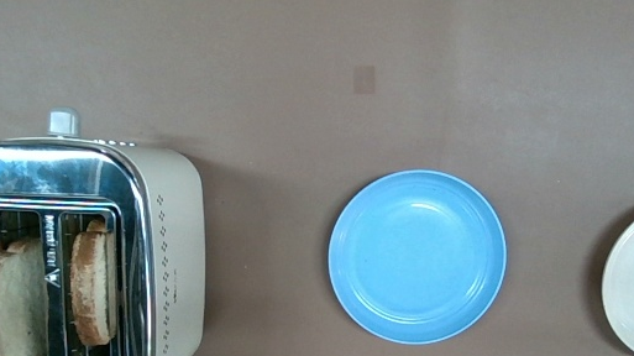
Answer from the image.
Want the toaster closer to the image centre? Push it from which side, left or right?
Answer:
Left
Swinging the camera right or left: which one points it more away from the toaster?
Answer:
Right
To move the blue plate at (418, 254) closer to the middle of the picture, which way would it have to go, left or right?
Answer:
Left
